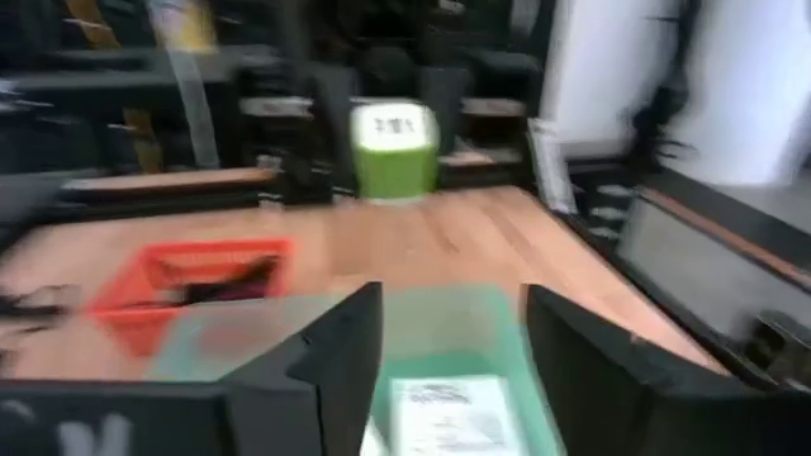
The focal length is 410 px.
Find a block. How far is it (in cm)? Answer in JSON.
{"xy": [394, 152], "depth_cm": 17.6}
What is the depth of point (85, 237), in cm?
53.4
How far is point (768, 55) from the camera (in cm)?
208.9
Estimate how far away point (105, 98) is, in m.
0.808
